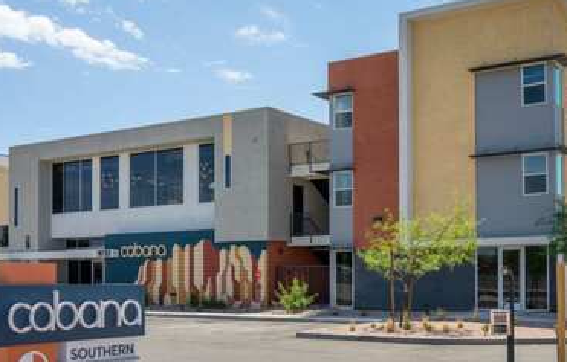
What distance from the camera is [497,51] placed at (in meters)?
31.8

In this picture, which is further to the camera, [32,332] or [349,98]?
[349,98]

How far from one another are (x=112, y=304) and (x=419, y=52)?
25356mm

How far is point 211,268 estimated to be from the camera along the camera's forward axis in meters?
40.5

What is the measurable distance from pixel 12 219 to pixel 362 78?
77.9ft

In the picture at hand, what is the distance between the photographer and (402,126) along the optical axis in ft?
110

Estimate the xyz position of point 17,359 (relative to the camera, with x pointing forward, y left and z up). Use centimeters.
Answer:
(958, 276, -186)

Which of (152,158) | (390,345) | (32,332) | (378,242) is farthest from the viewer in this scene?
(152,158)

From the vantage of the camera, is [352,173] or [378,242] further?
[352,173]

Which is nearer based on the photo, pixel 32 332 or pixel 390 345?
pixel 32 332

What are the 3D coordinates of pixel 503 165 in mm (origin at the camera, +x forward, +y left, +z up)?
(31447, -7599, 529)

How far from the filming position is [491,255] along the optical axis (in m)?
32.0

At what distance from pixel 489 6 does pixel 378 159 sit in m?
6.98

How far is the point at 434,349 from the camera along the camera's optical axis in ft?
67.2

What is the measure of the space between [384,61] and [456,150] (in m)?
4.64

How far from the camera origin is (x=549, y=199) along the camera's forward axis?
30.2 m

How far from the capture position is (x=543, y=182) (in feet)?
100

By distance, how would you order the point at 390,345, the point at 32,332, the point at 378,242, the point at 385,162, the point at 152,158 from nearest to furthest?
the point at 32,332 < the point at 390,345 < the point at 378,242 < the point at 385,162 < the point at 152,158

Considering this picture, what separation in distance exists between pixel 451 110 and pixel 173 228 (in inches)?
621

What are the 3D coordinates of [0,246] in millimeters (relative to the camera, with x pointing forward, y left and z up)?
(52891, 16275, -3776)

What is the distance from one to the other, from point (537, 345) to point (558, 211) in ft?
32.9

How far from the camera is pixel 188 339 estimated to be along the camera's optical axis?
23.3 m

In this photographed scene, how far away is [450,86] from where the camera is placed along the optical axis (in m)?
33.0
